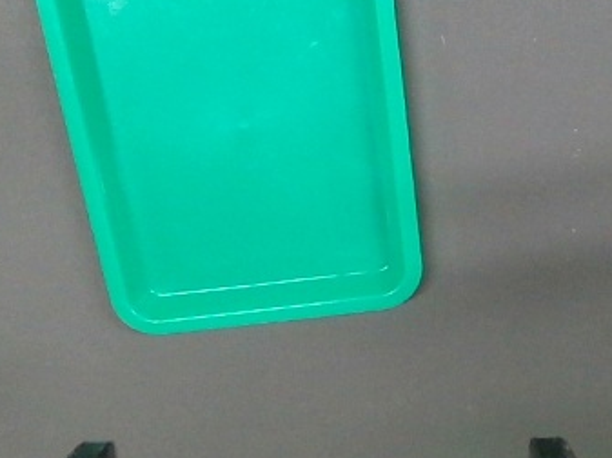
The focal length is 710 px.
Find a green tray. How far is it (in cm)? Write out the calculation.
Pixel: (222, 31)
Edges: (69, 135), (402, 90)
Size in the image = √((402 − 69)² + (135 − 90)²) = 336 px
Real size ≈ 26.2 cm
Depth = focal length × real size ÷ size in the image = 710 × 26.2 ÷ 336 = 55.4 cm
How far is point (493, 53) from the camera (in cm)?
56.0
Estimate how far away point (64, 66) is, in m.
0.534
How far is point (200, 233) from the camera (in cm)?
60.3
